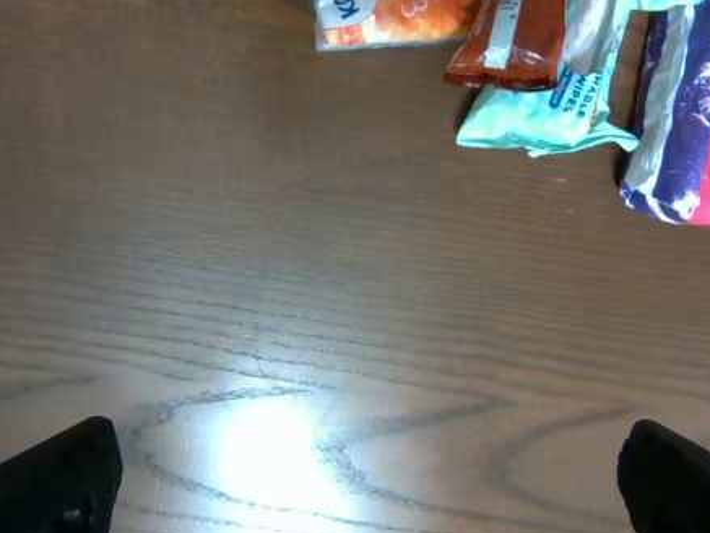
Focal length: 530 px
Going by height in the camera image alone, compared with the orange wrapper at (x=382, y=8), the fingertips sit lower.
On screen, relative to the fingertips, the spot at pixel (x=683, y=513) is lower.
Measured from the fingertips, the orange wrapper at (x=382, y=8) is 18.9 cm away.
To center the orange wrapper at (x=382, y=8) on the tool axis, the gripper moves 0.7 cm right and 7.1 cm up.
